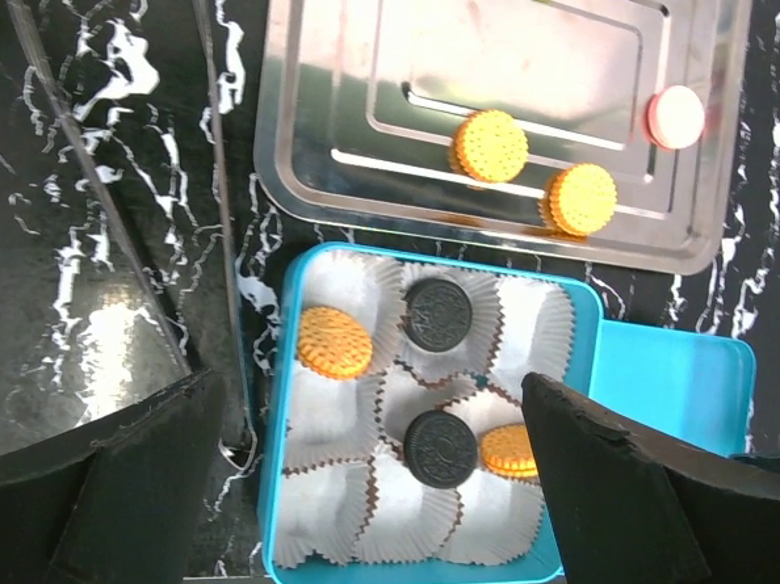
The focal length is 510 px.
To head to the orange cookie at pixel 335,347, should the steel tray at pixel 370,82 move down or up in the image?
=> Down
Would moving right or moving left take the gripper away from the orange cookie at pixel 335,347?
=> Right
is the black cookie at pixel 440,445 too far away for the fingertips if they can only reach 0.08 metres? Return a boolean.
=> True
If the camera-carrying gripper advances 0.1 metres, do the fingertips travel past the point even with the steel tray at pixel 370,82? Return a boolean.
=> False
